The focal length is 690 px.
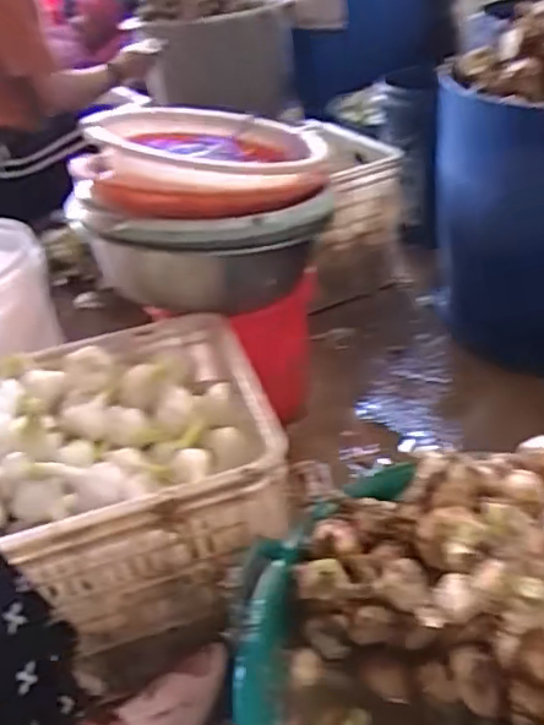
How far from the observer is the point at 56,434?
2.792 ft

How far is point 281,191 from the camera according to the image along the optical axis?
934 millimetres

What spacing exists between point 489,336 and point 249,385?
87.1 centimetres

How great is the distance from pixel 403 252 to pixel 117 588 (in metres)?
1.24

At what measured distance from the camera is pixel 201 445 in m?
0.86

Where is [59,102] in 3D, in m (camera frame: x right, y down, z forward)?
(-0.543, -0.665, 1.793)

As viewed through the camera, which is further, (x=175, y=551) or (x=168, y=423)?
(x=168, y=423)

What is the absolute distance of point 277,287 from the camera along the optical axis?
1.12 meters

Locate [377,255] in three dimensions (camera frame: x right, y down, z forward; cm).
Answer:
(24.1, -24.3, 157.4)

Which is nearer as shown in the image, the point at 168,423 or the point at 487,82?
the point at 168,423

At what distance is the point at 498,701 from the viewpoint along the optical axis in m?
0.60

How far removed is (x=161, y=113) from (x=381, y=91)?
736 millimetres

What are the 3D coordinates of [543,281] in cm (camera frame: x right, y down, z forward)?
(54.3, -16.3, 138.0)

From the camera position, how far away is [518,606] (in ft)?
1.66

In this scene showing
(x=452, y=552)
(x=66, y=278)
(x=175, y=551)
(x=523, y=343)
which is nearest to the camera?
(x=452, y=552)

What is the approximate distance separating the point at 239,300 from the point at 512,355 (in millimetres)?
720

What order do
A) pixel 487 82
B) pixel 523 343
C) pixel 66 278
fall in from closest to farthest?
pixel 487 82, pixel 523 343, pixel 66 278

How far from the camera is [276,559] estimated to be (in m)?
0.74

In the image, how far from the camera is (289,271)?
110.4 centimetres

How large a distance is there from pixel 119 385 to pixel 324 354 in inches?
23.68

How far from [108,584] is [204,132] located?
2.614 ft

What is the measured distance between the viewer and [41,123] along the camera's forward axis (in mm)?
1877
